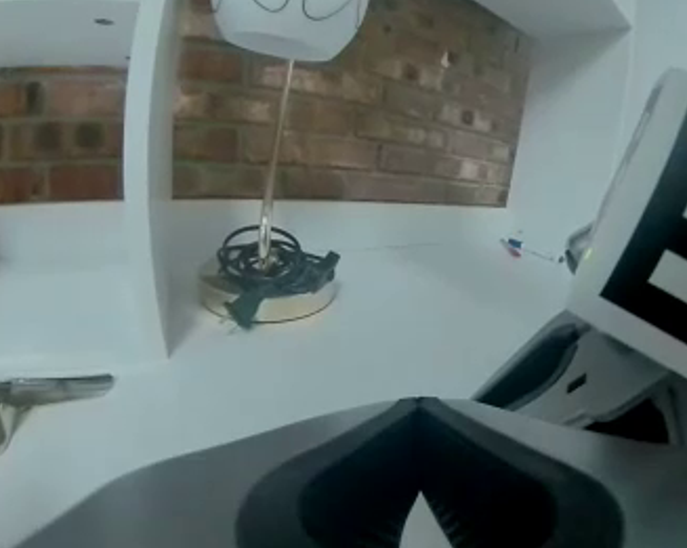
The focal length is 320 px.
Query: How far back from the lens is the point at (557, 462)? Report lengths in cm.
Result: 5.6 cm
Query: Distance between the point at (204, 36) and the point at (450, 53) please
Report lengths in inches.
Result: 18.5 in
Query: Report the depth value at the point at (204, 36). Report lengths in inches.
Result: 15.2 in
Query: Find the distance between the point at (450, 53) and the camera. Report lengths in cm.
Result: 54.2 cm
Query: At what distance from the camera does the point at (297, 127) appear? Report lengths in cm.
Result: 49.6 cm
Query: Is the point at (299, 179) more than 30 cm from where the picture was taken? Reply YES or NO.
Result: YES
